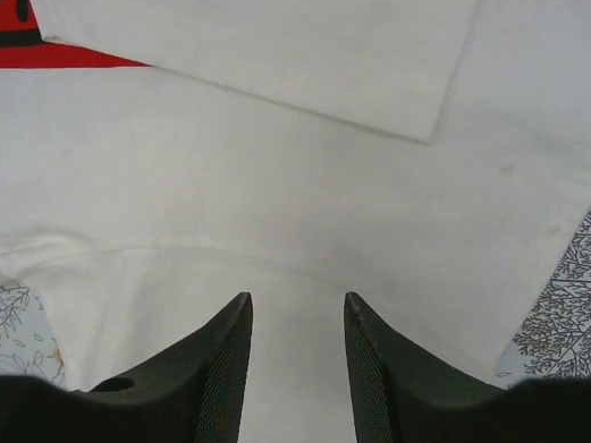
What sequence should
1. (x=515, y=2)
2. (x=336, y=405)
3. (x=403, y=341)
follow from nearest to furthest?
(x=403, y=341), (x=515, y=2), (x=336, y=405)

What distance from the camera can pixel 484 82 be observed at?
17.2 cm

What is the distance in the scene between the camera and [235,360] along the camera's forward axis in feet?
0.350

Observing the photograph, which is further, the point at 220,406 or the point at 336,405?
the point at 336,405

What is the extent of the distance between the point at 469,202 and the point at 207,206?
0.117 m

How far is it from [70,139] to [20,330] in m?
0.124

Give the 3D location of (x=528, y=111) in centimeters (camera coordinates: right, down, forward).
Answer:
(8.9, -4.2, 17.1)

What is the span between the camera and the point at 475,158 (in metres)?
0.179

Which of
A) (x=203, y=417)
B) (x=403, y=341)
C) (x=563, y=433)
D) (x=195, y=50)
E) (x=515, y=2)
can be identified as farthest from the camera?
(x=195, y=50)

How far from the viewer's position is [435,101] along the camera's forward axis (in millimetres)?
178

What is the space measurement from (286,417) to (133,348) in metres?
0.092

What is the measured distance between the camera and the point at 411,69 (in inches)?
6.99

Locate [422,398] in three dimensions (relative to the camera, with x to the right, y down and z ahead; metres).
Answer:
(0.018, 0.025, 0.062)

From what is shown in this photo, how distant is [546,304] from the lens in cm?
18.6

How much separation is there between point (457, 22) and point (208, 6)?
0.100m

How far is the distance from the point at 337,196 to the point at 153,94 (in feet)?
0.309

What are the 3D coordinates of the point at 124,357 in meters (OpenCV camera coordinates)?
(-0.096, 0.077, 0.247)

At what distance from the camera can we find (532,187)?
0.177 metres

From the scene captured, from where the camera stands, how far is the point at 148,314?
23.5 centimetres

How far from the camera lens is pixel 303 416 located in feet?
0.748

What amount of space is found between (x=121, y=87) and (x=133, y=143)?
0.025 m

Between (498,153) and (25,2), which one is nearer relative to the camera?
(498,153)

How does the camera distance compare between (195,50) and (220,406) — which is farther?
(195,50)
